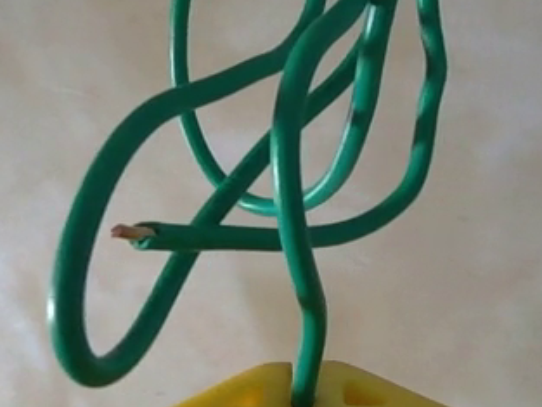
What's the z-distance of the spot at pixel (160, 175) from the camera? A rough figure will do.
Approximately 0.16 meters.
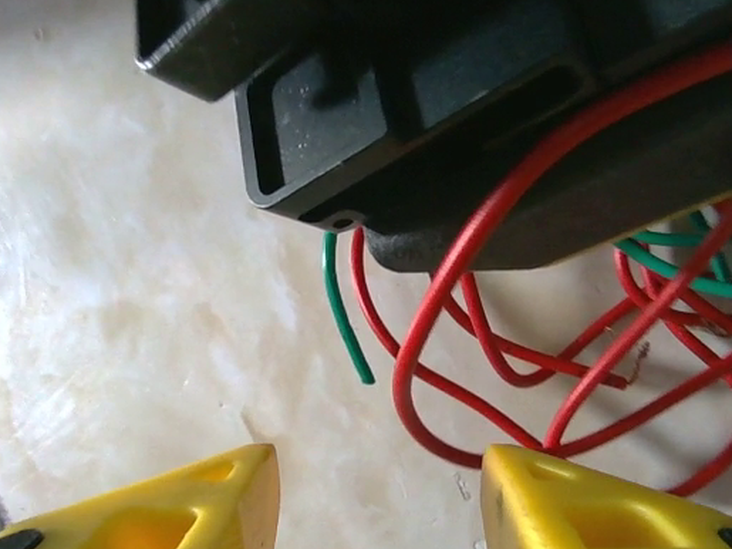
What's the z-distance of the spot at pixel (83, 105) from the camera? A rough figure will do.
Approximately 0.18 meters.
